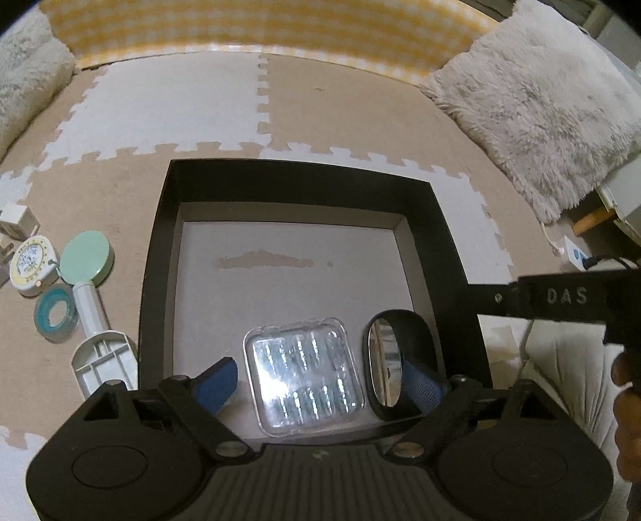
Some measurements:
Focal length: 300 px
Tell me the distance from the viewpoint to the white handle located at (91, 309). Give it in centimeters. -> About 16.0 cm.
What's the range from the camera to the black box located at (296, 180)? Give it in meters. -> Close to 0.204 m.
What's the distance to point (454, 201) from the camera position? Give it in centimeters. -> I'd say 33.1 cm.
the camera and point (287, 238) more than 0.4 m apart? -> No
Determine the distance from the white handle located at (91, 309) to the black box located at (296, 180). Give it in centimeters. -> That's roughly 17.2 cm.
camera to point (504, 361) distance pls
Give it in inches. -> Point (504, 361) sits about 9.8 in away.
